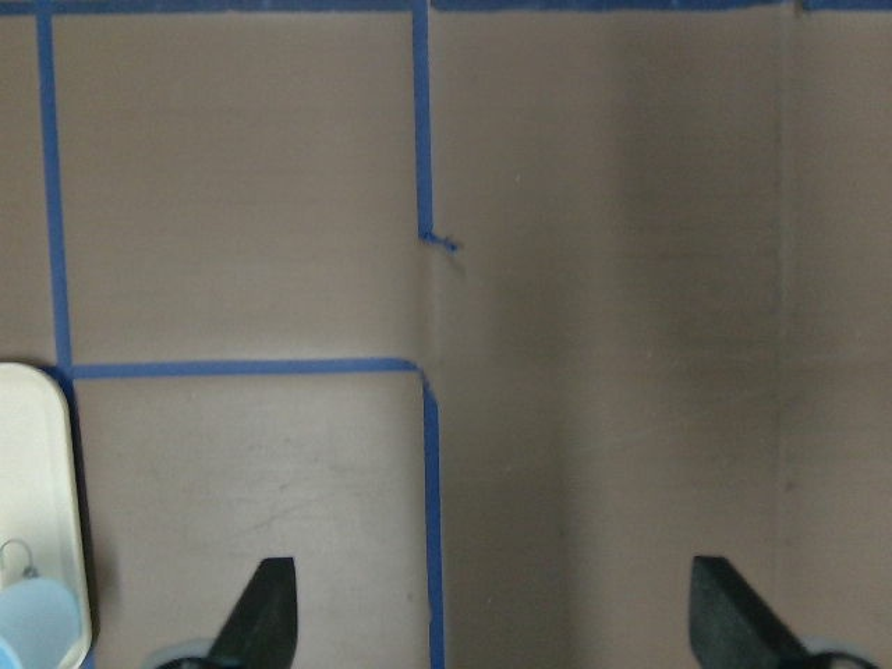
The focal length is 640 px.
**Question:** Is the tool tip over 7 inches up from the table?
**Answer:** Yes.

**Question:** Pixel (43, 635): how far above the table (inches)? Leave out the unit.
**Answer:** 2.2

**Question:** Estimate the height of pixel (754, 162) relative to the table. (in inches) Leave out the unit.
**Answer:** 0.0

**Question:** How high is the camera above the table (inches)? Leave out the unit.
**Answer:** 17.1

